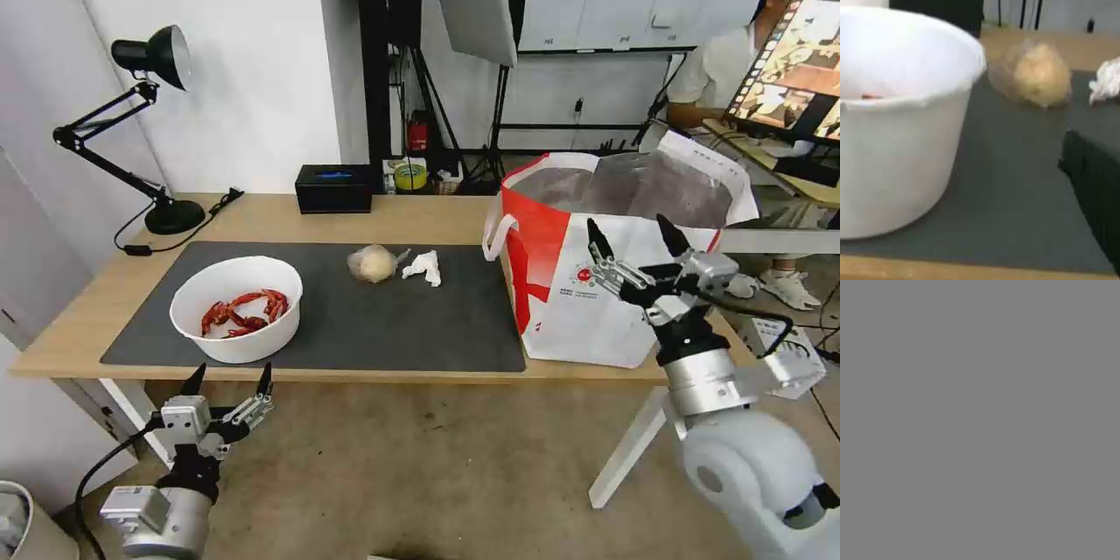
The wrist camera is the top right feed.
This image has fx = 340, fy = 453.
When the white round bowl at (850, 111) and the surface at (1105, 109) are compared by distance to the camera, the closer is the white round bowl at (850, 111).
The Euclidean distance from the surface at (1043, 225) to the white round bowl at (850, 111) measures 7.1 in.
Comparing the surface at (858, 56) and the surface at (1043, 225), the more distant object is the surface at (858, 56).
In this image, the depth of the surface at (1093, 261) is roughly 10.8 in.
